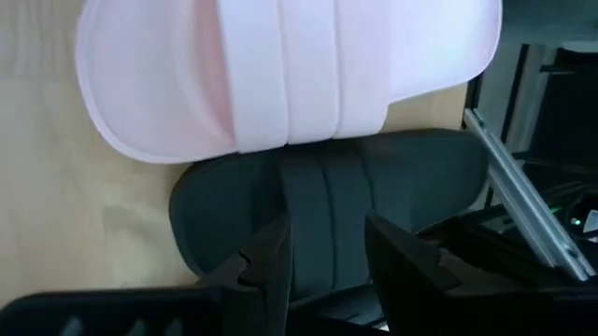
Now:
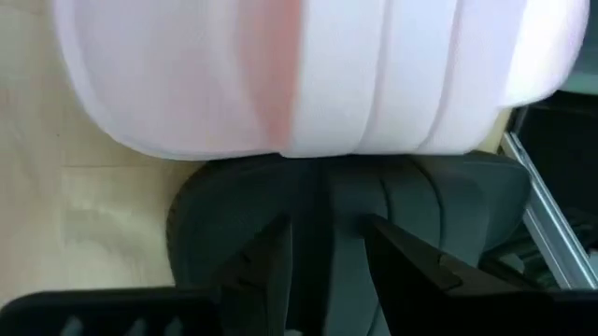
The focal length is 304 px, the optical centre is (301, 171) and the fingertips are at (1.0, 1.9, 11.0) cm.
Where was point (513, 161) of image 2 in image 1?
[469, 134]
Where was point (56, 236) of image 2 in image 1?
[98, 229]
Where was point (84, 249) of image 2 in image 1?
[117, 237]
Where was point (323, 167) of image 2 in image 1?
[276, 157]
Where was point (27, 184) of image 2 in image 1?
[75, 192]
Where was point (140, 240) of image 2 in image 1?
[155, 226]
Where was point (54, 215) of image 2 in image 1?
[95, 213]
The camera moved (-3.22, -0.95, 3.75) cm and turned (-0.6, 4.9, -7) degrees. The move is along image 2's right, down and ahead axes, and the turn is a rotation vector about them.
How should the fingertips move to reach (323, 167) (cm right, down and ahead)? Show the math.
Match in image 1: (276, 157)
Lens distortion: small
Corrected for the turn = (276, 157) rotated by (0.6, -4.9, 7) degrees = (252, 149)
Parallax in x = 252 - 323 = -71 px
Pixels from centre = 252 - 301 = -49 px
Depth = (focal length * move right - pixels from centre * move ahead) / parallax = (304 * (-3.22) - (-49) * 3.75) / (-71) = (-978.88 - (-183.75)) / (-71) = -795.13 / (-71) = 11.2 cm
Right of the camera = (x - centre x) * depth / focal length = (323 - 301) * 11.2 / 304 = 0.8 cm
Down from the camera = (y - centre y) * depth / focal length = (167 - 171) * 11.2 / 304 = -0.1 cm
Offset = (right, down, depth) - fingertips = (0.8, -0.1, 11.2) - (1.0, 1.9, 11.0) = (-0.2, -2.0, 0.2) cm
Between the fingers? no
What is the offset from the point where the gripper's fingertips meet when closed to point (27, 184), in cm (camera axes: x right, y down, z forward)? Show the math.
Match in image 1: (75, 192)
Lens distortion: small
Corrected for the turn = (75, 192) rotated by (0.6, -4.9, 7) degrees = (31, 159)
Parallax in y = 159 - 184 = -25 px
Pixels from centre = 159 - 171 = -12 px
Depth = (focal length * move down - pixels from centre * move ahead) / parallax = (304 * (-0.95) - (-12) * 3.75) / (-25) = (-288.8 - (-45)) / (-25) = -243.8 / (-25) = 9.8 cm
Right of the camera = (x - centre x) * depth / focal length = (27 - 301) * 9.8 / 304 = -8.8 cm
Down from the camera = (y - centre y) * depth / focal length = (184 - 171) * 9.8 / 304 = 0.4 cm
Offset = (right, down, depth) - fingertips = (-8.8, 0.4, 9.8) - (1.0, 1.9, 11.0) = (-9.8, -1.5, -1.2) cm
Between the fingers? no
